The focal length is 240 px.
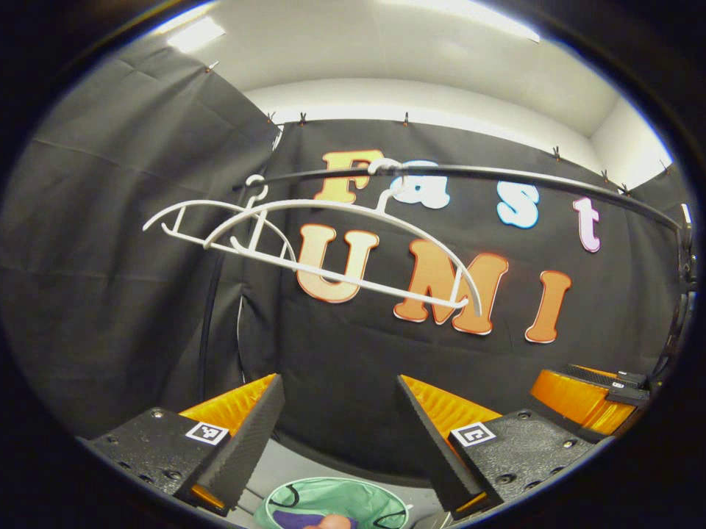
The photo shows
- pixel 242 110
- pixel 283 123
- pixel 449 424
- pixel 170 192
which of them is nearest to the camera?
pixel 449 424

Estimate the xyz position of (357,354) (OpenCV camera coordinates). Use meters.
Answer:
(0.020, 0.366, 0.786)

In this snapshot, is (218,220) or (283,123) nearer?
(218,220)

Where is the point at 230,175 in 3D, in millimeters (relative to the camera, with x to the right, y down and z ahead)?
(-543, -455, 882)

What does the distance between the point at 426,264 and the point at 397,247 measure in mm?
121

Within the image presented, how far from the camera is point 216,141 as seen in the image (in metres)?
0.753

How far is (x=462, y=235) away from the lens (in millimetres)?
726

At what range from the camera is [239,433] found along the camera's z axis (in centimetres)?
7.1

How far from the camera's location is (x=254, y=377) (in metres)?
0.936

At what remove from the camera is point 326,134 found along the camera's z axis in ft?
3.271

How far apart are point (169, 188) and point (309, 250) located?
2.075 ft

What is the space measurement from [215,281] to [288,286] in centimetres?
52.2

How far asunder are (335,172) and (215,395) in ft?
3.664

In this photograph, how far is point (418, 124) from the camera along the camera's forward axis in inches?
33.38

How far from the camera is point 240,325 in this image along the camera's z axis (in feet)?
3.145

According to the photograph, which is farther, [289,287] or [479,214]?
[289,287]

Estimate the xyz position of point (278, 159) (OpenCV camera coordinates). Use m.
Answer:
(-0.380, -0.623, 1.062)

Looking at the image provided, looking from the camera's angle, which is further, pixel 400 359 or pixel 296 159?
pixel 296 159

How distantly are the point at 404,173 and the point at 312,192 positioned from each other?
0.734 meters

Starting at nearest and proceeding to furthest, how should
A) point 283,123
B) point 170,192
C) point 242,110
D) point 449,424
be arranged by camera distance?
point 449,424 < point 170,192 < point 242,110 < point 283,123

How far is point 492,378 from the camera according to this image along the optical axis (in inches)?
23.94

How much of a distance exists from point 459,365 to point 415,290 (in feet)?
1.088

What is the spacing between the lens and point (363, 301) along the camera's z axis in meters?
0.814
